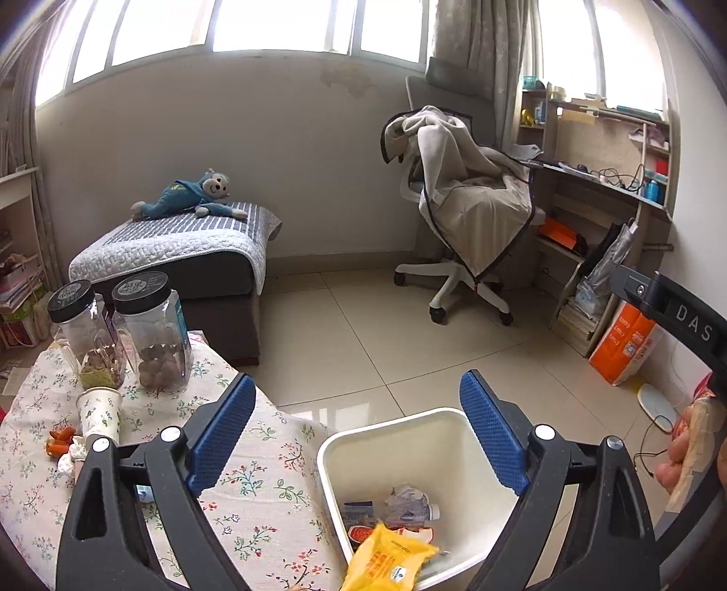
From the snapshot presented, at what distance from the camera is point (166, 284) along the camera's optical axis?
12.41 inches

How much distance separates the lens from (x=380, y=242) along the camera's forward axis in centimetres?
141.5

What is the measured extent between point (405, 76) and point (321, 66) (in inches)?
15.99

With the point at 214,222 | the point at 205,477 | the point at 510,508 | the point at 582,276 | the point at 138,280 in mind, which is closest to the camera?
the point at 205,477

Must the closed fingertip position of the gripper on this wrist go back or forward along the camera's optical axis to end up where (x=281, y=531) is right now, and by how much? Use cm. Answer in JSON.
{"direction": "forward", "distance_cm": 7.5}

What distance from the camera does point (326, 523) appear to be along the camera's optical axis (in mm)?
231

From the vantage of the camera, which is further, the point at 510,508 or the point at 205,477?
the point at 510,508

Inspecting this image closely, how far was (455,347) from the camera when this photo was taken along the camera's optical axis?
930mm

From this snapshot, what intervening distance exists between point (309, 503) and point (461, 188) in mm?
903

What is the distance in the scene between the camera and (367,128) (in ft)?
3.596

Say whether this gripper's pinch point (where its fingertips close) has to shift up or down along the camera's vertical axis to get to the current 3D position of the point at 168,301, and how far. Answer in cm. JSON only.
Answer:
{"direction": "up", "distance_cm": 3.4}

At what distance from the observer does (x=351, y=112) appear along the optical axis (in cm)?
103.5

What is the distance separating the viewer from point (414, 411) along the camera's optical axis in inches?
26.97

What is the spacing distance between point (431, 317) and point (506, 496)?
83.9 cm

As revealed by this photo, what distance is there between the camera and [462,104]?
1.024 meters

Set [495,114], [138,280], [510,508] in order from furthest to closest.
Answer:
1. [495,114]
2. [138,280]
3. [510,508]

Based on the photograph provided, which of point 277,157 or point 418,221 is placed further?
point 418,221

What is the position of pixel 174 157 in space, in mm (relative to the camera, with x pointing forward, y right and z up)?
(860, -753, 588)

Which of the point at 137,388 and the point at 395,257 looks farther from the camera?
the point at 395,257

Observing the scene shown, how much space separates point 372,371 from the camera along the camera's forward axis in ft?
2.647

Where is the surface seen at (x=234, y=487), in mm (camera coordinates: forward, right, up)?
(241, -139, -208)

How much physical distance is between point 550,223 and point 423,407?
46.69 inches

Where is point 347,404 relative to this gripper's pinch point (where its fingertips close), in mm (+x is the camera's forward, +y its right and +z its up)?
(560, -27, -232)

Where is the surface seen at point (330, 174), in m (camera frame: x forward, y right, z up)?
(1.156, -0.124, 0.561)

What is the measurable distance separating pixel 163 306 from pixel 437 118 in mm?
941

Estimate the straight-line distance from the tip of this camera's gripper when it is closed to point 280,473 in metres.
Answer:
0.229

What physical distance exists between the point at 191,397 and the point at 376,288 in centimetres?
99.3
